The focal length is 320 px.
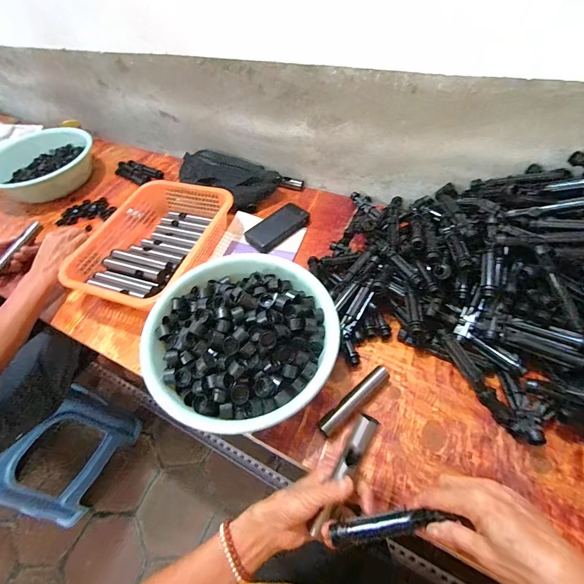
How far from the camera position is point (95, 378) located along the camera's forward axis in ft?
3.92

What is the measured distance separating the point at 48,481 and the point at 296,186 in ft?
4.16

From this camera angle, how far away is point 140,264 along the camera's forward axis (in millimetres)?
712

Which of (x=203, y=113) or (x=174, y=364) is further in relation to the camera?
(x=203, y=113)

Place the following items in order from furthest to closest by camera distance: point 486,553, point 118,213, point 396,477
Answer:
point 118,213
point 396,477
point 486,553

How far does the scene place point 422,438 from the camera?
0.49 m

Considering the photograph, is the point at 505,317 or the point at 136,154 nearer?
the point at 505,317

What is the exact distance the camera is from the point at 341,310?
1.914ft

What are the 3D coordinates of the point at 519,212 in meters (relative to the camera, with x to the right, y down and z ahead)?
(0.382, -0.135, 0.557)

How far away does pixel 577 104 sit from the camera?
51.8cm

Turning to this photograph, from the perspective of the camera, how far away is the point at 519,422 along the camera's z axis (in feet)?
1.53

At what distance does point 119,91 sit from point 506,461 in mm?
1209

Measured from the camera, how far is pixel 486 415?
501 mm

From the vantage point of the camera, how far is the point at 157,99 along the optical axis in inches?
33.81

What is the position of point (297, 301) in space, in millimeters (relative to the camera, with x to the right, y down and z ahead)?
(8, 14, 528)

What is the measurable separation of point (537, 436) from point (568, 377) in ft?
0.32

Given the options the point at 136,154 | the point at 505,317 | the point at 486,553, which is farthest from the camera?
the point at 136,154

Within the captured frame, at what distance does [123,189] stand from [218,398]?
2.457 ft

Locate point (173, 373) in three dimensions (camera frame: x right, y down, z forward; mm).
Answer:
(-175, 119, 468)

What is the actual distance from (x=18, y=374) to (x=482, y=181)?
1041mm

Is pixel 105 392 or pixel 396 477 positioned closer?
pixel 396 477

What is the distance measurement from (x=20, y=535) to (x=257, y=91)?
1469 mm

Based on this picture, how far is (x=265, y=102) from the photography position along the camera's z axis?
2.375ft
